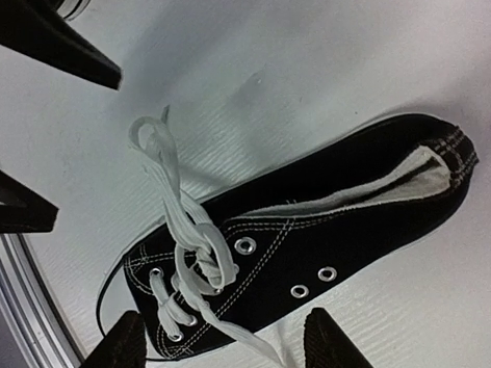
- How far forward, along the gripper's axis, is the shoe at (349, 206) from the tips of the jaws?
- about 0.056 meters
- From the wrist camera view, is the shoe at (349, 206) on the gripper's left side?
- nope
